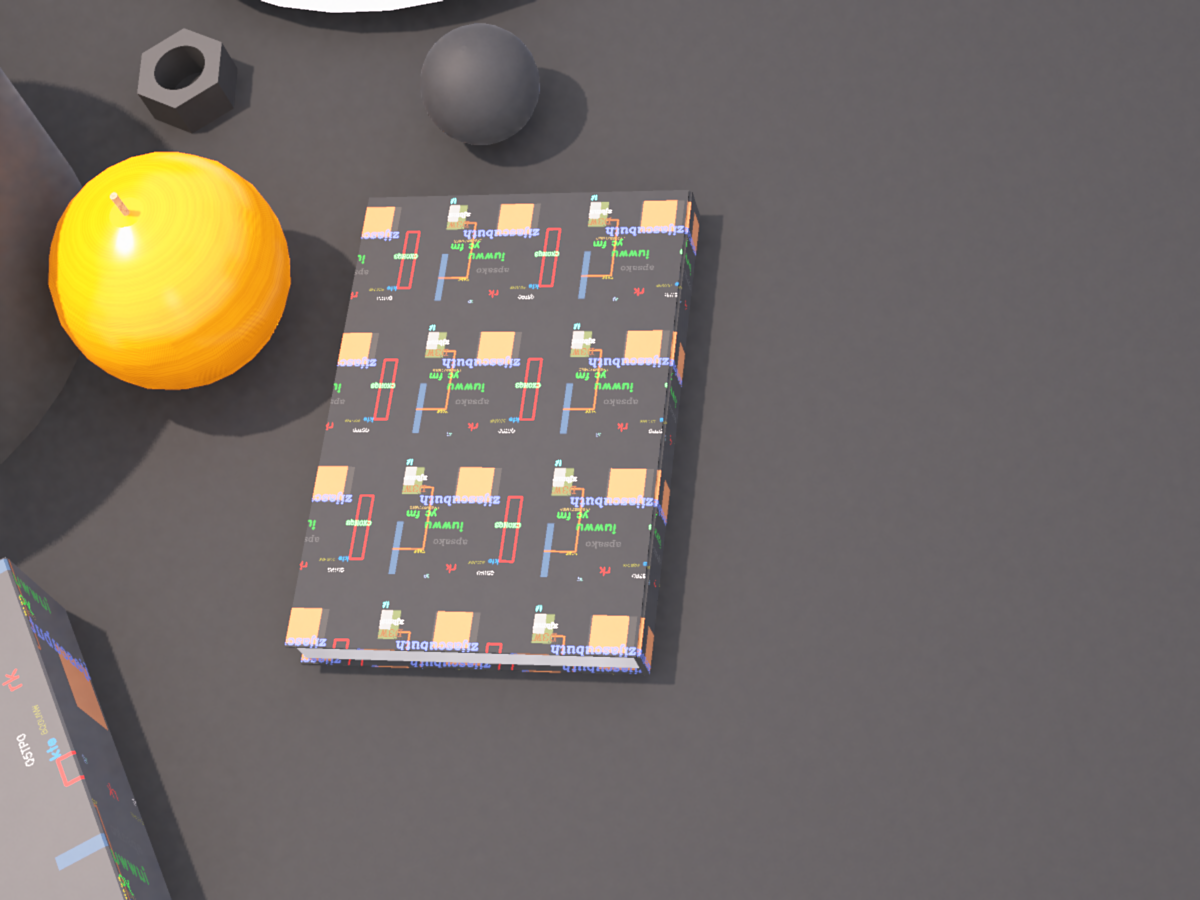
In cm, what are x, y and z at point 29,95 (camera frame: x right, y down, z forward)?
(-22.3, -13.9, 84.9)

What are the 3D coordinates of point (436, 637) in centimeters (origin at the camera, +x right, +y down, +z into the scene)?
(-5.2, 5.9, 68.7)

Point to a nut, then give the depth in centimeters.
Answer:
[179,65], 82.9 centimeters

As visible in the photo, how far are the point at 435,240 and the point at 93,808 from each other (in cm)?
22.9

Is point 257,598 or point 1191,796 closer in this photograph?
point 1191,796

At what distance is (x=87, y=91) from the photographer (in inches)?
33.21

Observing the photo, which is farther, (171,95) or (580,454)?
(171,95)

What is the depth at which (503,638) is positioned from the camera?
0.682 m

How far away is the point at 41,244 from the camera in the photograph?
2.474 feet

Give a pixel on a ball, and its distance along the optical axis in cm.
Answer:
(479, 84), 75.4 cm

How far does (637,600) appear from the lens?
0.677 metres

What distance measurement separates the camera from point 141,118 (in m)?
0.831

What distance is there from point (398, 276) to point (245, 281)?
57 millimetres

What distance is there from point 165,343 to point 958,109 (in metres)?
0.282

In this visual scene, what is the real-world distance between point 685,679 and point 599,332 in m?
0.123

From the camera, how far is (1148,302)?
0.703 meters

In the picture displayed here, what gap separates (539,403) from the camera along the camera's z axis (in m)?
0.717

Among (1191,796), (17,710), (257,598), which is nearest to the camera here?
(1191,796)

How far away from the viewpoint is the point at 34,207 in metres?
0.750
